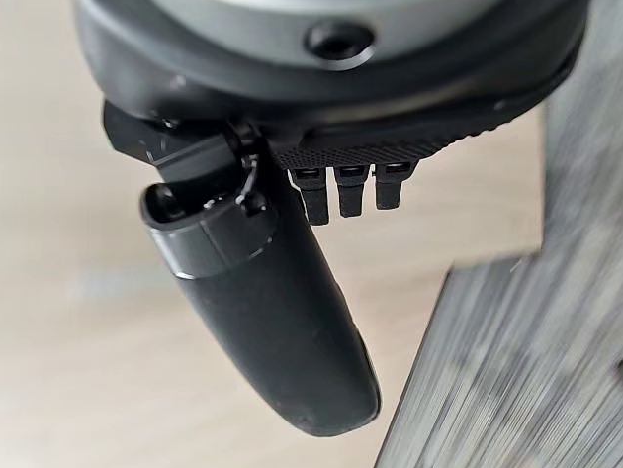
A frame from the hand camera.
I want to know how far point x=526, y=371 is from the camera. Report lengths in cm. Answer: 60 cm
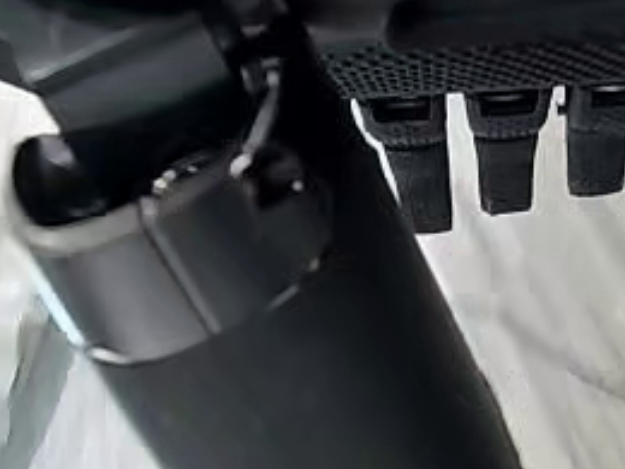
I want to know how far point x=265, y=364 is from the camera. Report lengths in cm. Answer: 6 cm
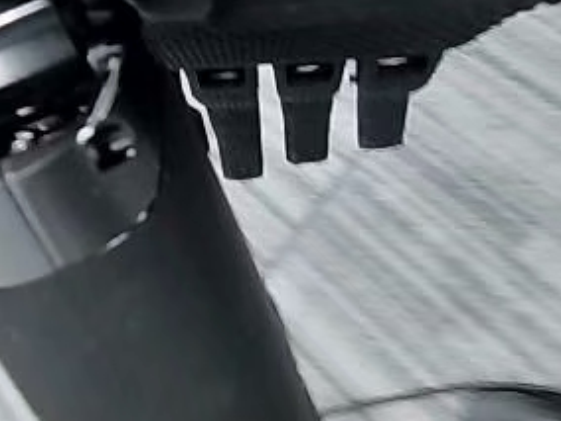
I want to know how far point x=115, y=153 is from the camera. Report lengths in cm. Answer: 6 cm
